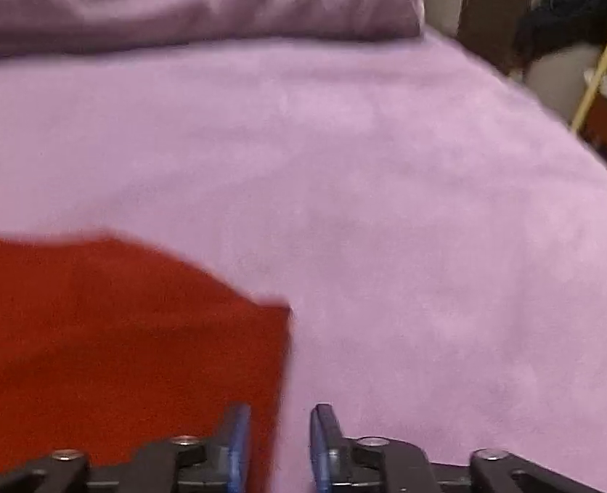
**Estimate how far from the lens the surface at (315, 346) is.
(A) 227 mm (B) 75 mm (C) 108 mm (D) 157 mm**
(A) 227 mm

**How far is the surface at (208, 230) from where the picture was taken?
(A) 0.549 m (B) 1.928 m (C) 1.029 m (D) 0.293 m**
(D) 0.293 m

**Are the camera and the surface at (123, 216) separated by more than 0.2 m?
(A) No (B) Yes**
(B) Yes

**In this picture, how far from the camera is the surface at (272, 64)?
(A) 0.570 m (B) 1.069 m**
(A) 0.570 m

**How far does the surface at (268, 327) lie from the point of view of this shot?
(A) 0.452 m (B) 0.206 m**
(B) 0.206 m

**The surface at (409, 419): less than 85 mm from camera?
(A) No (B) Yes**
(A) No

